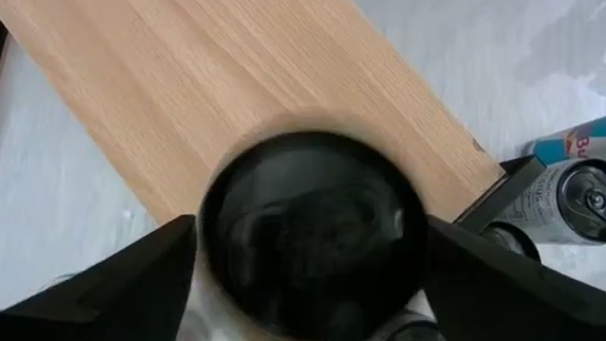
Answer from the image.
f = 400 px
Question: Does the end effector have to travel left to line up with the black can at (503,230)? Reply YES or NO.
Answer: NO

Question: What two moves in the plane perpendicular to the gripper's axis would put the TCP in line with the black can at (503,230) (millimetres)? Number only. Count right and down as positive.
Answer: [138, 68]

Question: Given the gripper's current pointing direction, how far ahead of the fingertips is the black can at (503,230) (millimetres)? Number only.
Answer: 119

